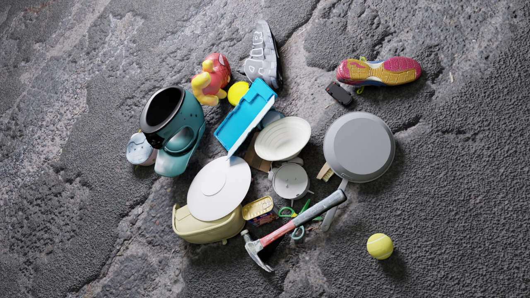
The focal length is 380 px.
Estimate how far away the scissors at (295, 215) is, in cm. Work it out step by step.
Opposite edges: (291, 235), (322, 219)
Real size parallel to the image plane ≈ 10.2 cm
Size in pixels = sqrt((322 - 291)^2 + (235 - 219)^2) = 35 px
Distance from the camera = focal length * real size / size in pixels = 380 * 10.2 / 35 = 110.7 cm
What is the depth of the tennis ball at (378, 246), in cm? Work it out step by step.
Opposite edges: (366, 246), (393, 246)
Real size parallel to the image plane ≈ 6.9 cm
Size in pixels = 393 - 366 = 27 px
Distance from the camera = focal length * real size / size in pixels = 380 * 6.9 / 27 = 97.1 cm
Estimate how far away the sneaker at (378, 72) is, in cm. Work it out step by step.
Opposite edges: (336, 73), (421, 72)
Real size parallel to the image plane ≈ 25.3 cm
Size in pixels = sqrt((421 - 336)^2 + (73 - 72)^2) = 85 px
Distance from the camera = focal length * real size / size in pixels = 380 * 25.3 / 85 = 113.1 cm
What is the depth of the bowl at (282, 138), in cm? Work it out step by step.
Opposite edges: (255, 138), (309, 138)
Real size parallel to the image plane ≈ 16.1 cm
Size in pixels = 309 - 255 = 54 px
Distance from the camera = focal length * real size / size in pixels = 380 * 16.1 / 54 = 113.3 cm
